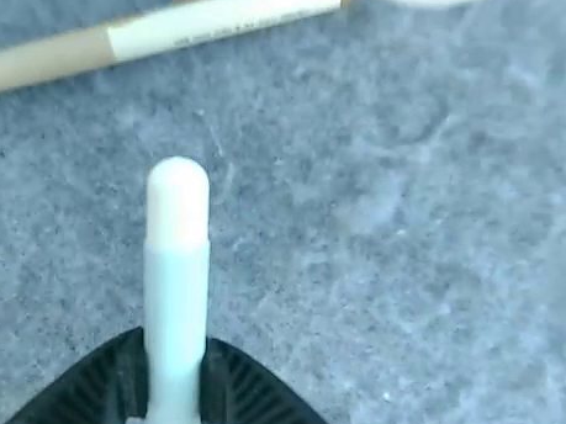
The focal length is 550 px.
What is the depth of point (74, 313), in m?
0.176
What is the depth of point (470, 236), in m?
0.164
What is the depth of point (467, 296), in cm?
16.7
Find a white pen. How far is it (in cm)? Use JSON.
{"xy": [176, 191], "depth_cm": 10.7}
